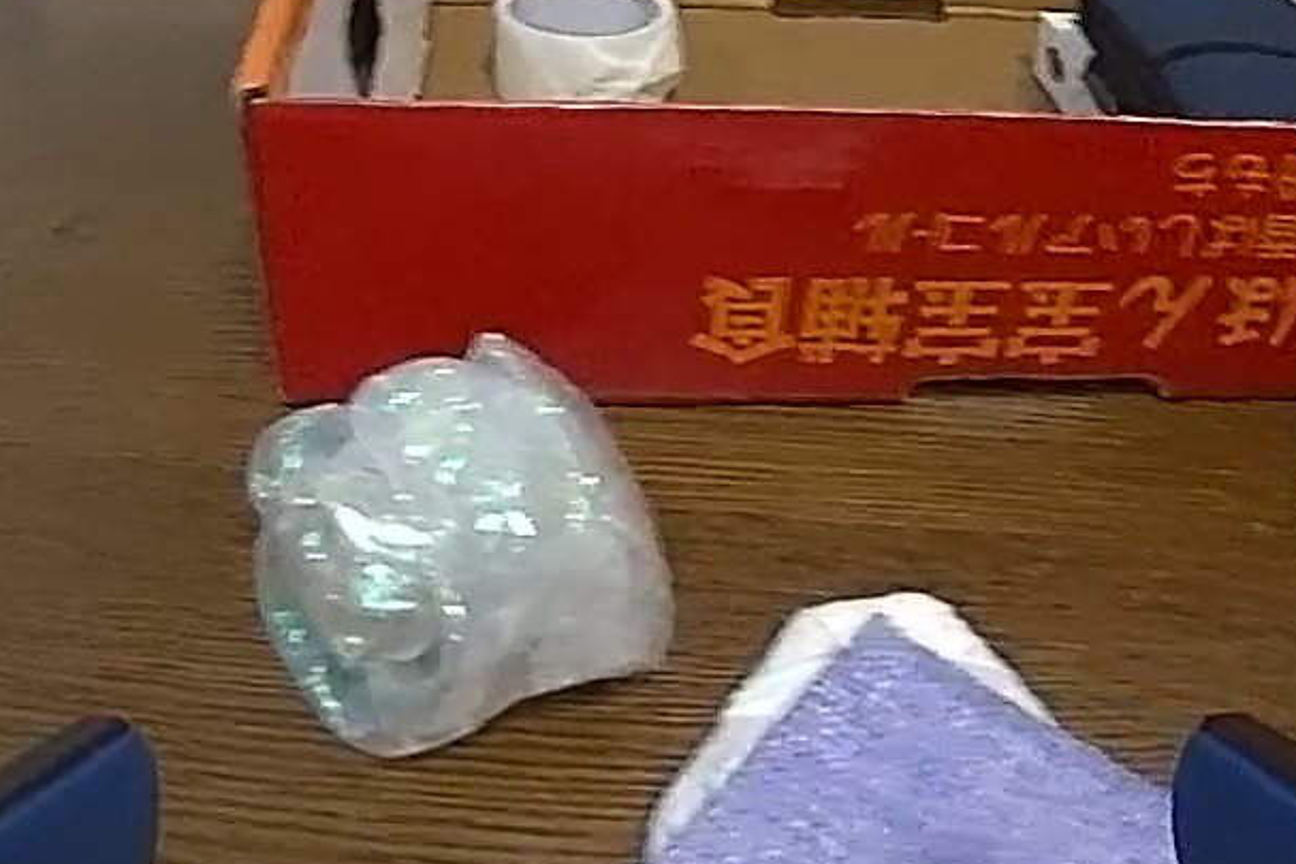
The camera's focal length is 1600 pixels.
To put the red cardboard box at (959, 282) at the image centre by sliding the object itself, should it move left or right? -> left
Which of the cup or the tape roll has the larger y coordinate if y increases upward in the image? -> the tape roll
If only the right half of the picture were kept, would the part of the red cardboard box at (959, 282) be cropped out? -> no
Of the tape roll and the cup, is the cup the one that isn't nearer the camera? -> no
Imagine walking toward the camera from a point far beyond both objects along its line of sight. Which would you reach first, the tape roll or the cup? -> the tape roll
